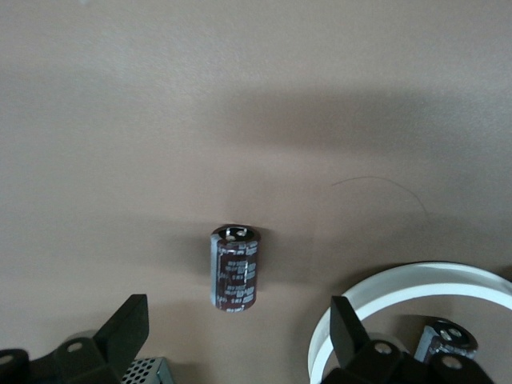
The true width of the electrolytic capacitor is 2.7 centimeters.
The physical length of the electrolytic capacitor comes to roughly 5.4 centimeters.
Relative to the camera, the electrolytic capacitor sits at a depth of 17.9 centimeters.
